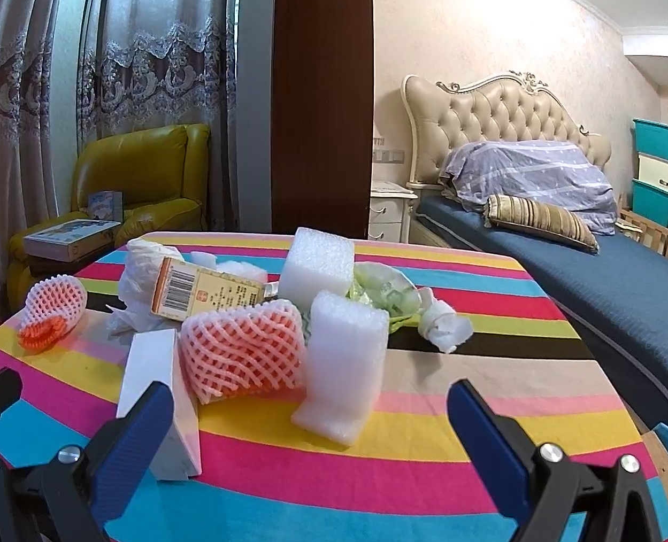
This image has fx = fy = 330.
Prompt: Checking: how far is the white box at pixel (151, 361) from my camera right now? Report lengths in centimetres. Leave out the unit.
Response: 19.2

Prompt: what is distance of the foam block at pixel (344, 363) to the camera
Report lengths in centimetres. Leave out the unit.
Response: 22.0

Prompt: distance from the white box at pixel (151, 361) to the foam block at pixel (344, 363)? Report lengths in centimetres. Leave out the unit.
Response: 13.3

